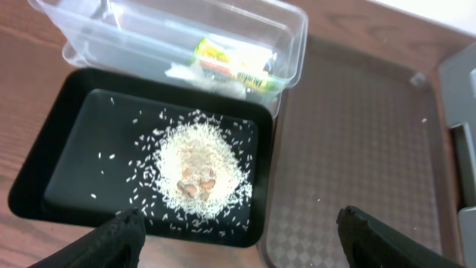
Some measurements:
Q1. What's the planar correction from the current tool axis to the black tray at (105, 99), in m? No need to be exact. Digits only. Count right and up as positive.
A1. [-0.19, -0.03]

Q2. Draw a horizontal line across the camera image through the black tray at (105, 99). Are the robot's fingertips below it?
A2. yes

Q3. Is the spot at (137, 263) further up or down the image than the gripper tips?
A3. down

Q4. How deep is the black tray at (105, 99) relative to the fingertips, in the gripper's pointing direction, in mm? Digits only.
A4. 252

